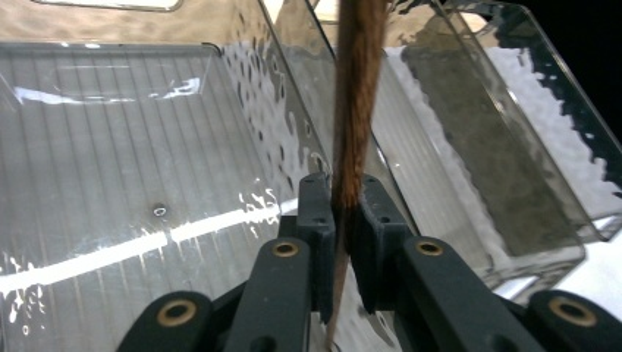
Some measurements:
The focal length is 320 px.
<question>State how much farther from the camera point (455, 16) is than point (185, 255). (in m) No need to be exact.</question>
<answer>Around 0.12 metres</answer>
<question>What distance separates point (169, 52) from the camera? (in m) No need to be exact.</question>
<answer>Around 0.24 metres</answer>
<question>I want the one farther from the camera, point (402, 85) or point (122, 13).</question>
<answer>Point (402, 85)</answer>
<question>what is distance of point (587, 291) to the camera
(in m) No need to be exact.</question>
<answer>Around 0.34 metres</answer>
